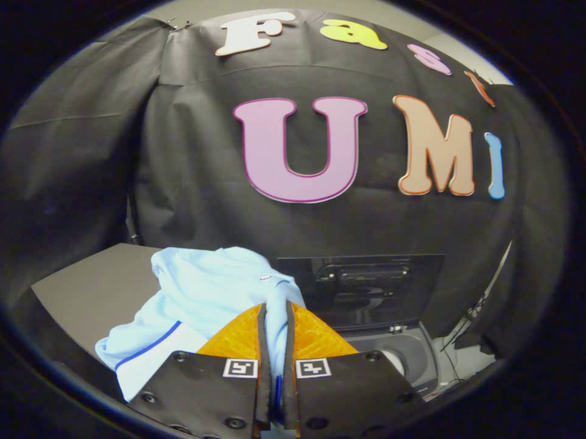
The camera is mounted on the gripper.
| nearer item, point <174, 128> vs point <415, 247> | Point <174, 128>. |
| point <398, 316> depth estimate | 0.363 m. |
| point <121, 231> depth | 0.409 m. |
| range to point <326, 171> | 0.439 m. |
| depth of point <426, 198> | 0.443 m. |
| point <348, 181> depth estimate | 0.439 m. |
